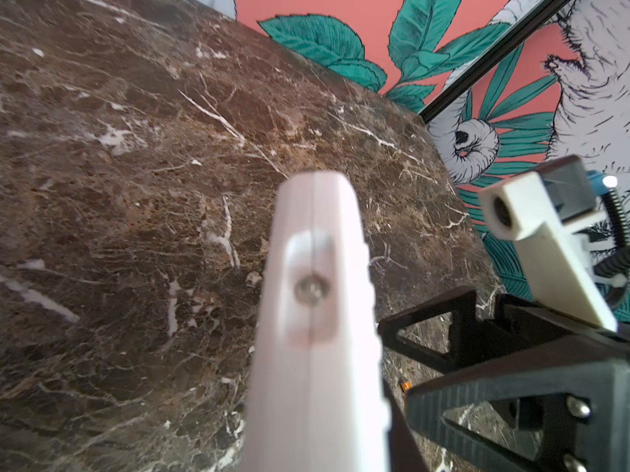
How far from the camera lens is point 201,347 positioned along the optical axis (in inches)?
9.10

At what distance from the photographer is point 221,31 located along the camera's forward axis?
0.408 m

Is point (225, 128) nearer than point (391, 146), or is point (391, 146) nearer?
point (225, 128)

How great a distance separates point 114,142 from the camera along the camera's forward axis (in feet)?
0.849

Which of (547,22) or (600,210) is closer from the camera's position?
(600,210)

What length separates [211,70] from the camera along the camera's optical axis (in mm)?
364

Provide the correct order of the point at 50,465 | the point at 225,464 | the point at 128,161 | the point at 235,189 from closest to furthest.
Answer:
1. the point at 50,465
2. the point at 225,464
3. the point at 128,161
4. the point at 235,189

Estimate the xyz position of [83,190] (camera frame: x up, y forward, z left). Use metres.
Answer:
(0.032, 0.231, 0.169)

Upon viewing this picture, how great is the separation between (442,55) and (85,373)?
0.818 metres

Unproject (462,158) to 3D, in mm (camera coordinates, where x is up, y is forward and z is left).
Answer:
(204, 775, -418)

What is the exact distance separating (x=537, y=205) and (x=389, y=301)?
0.256m

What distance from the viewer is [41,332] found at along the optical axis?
0.617ft

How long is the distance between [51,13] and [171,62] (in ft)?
0.309

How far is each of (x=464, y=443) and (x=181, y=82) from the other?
0.380 m

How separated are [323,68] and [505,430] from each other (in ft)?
1.930

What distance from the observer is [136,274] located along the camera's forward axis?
22.8 centimetres

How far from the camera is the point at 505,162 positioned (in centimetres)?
69.0

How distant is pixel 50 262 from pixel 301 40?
51.2 centimetres

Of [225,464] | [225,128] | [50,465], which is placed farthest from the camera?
[225,128]

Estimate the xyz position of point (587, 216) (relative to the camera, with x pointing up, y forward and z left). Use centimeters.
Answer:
(0.9, 13.8, -14.3)

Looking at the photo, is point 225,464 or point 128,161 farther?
point 128,161

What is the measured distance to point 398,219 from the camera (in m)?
0.480

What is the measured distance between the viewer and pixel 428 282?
0.455 meters
